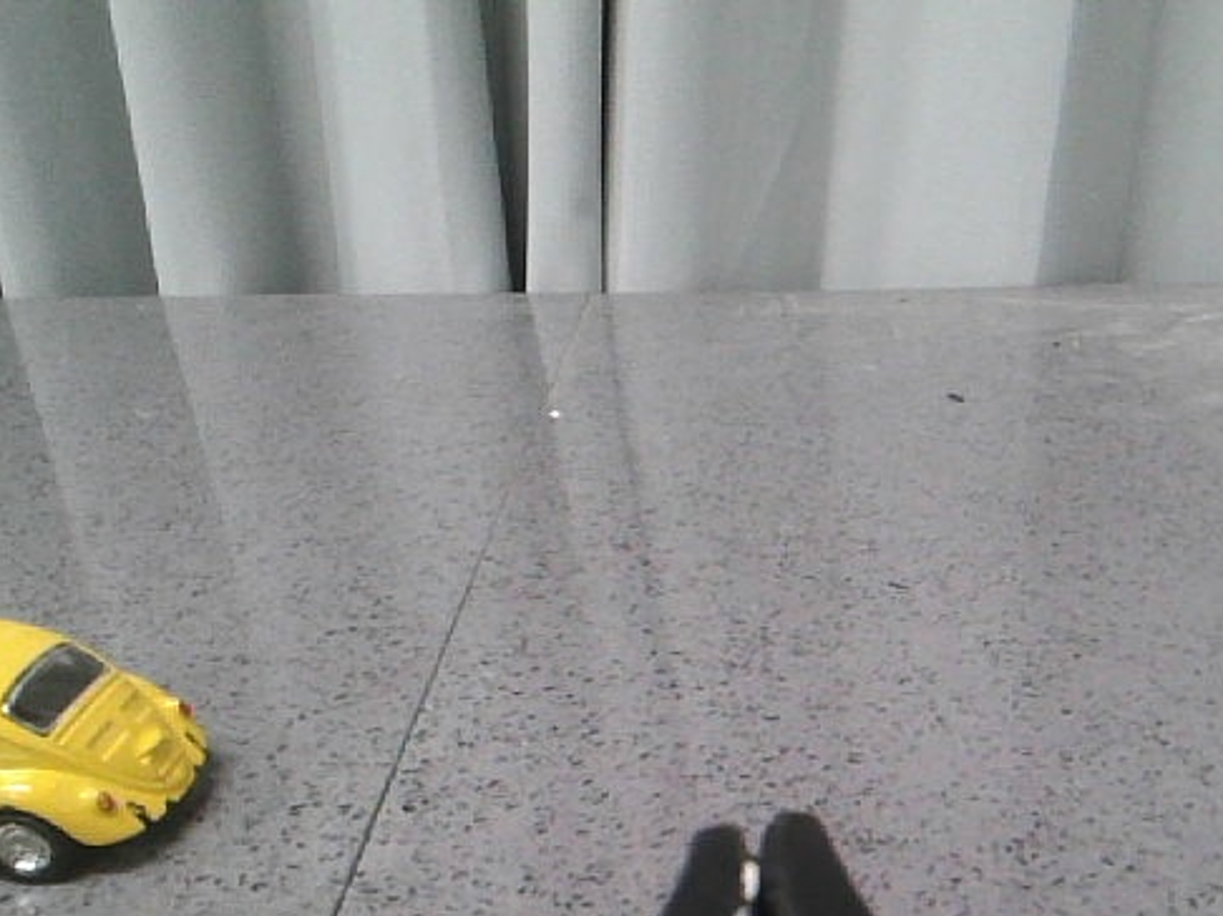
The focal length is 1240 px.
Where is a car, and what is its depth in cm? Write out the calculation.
Location: (74, 753)
Edges: (81, 645), (81, 854)
Span in pixels = 854 − 645 = 209 px
True span ≈ 4.4 cm
Distance from the camera = focal length × true span / span in pixels = 1240 × 4.4 / 209 = 26.1 cm
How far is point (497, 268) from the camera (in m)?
0.676
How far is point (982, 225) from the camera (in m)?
0.673
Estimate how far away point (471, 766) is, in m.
0.278
